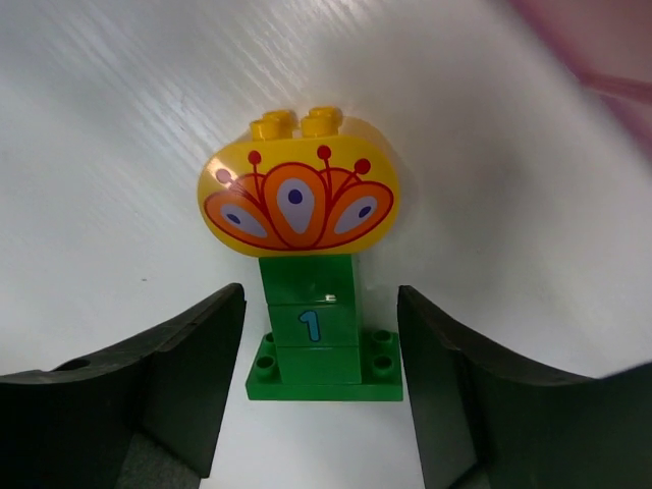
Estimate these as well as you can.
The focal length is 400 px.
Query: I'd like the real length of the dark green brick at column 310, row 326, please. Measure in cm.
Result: 3.1 centimeters
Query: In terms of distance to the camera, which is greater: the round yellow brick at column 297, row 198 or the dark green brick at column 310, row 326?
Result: the dark green brick
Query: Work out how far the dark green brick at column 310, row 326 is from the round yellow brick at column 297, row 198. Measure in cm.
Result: 4.8 centimeters
